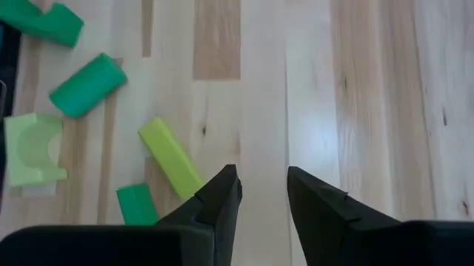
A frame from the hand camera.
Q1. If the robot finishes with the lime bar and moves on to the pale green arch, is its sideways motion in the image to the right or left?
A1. Left.

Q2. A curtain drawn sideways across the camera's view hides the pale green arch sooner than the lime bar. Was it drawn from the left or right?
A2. Left.

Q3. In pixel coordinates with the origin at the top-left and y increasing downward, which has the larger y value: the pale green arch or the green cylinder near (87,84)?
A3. The pale green arch.

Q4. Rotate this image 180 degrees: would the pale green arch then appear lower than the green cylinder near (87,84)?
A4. No.

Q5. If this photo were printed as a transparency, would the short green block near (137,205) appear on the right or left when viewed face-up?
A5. Left.

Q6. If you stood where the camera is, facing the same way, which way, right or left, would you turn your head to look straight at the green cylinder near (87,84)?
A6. Left.

